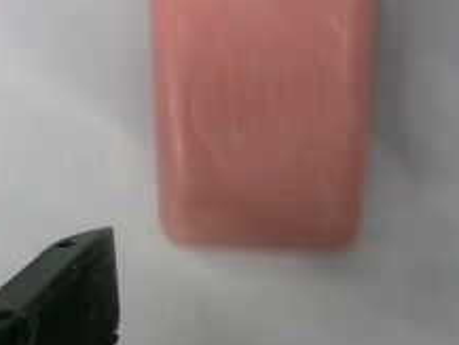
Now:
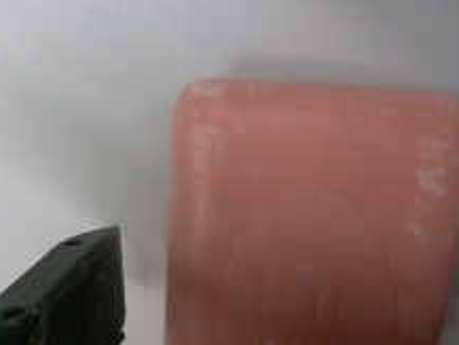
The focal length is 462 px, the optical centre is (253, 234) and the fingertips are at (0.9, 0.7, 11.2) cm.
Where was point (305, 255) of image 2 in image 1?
[253, 54]
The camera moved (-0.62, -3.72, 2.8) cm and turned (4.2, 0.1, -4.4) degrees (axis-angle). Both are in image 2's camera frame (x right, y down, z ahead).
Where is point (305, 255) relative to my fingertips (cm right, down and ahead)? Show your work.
In image 1: (253, 54)
Lens distortion: small
Without the rotation = (253, 54) rotated by (-4.2, -0.1, 4.4) degrees = (264, 92)
Shift in y = 92 - 255 = -163 px
Pixels from centre = 92 - 234 = -142 px
Depth = (focal length * move down - pixels from centre * move ahead) / shift = (462 * (-3.72) - (-142) * 2.8) / (-163) = (-1718.64 - (-397.6)) / (-163) = -1321.04 / (-163) = 8.1 cm
Right of the camera = (x - centre x) * depth / focal length = (305 - 253) * 8.1 / 462 = 0.9 cm
Down from the camera = (y - centre y) * depth / focal length = (255 - 234) * 8.1 / 462 = 0.4 cm
From the fingertips = (right, down, depth) - fingertips = (0.9, 0.4, 8.1) - (0.9, 0.7, 11.2) = (0.0, -0.3, -3.1) cm
Would closing now pinch that exact spot? maybe
